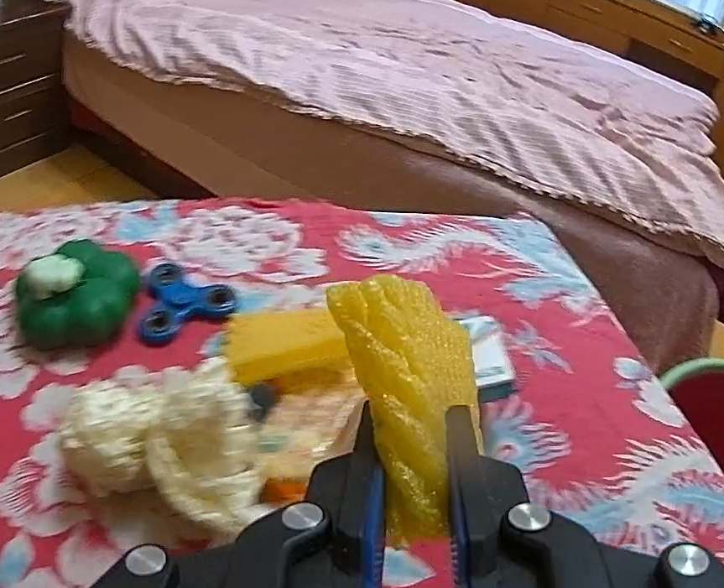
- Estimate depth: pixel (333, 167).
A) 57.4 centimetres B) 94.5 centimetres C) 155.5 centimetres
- B
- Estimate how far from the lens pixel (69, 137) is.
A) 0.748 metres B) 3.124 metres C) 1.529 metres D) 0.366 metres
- C
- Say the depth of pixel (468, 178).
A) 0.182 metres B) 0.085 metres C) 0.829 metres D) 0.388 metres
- C
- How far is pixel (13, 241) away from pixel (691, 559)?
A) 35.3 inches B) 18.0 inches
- B
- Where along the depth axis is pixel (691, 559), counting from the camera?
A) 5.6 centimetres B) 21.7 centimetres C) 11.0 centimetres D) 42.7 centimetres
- A
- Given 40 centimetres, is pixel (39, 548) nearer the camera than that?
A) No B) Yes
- B
